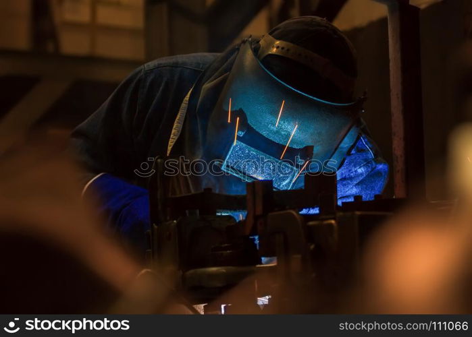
> The welding helmet at (x=276, y=122) less wide than 1 ft?
Yes.
> I want to know how far the welding helmet at (x=276, y=122) is from the camera. Measure in feet.
5.3 ft.
